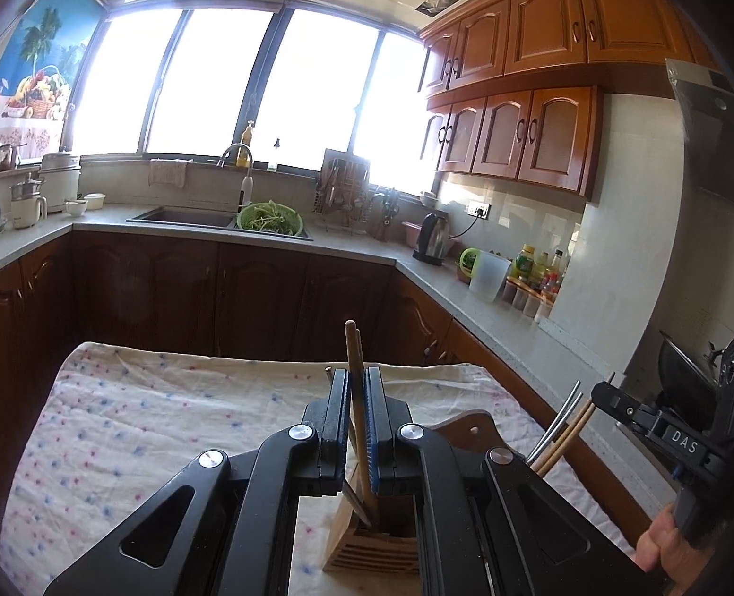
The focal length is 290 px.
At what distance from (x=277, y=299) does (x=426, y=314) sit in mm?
588

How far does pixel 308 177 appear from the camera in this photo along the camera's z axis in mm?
1489

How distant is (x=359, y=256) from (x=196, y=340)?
785mm

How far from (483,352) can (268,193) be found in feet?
4.282

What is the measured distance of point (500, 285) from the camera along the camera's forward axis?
986 millimetres

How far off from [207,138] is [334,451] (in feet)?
6.196

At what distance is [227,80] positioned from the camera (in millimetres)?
1245

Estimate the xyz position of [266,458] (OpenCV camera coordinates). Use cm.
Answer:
(-2.5, 4.1, 6.3)

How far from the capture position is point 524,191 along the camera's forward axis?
1.116 meters

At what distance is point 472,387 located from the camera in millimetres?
522

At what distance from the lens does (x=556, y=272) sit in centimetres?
99.1

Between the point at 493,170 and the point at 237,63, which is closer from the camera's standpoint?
the point at 493,170

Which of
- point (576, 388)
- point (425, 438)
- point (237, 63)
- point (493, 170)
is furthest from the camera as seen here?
point (237, 63)

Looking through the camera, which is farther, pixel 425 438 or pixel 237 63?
pixel 237 63

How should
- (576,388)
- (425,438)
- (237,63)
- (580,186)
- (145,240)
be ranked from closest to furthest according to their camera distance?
(425,438) → (576,388) → (580,186) → (145,240) → (237,63)

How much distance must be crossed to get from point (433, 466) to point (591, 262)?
3.099 feet

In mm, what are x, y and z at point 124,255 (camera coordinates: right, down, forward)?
(-949, -172, 844)

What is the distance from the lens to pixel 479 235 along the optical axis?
4.968 feet

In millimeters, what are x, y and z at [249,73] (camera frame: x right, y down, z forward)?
(-690, -1368, 1273)

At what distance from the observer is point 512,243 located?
128.7 cm

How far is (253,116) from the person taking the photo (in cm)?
138.3

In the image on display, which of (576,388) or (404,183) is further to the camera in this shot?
(404,183)

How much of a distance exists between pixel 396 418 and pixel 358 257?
110.4 cm
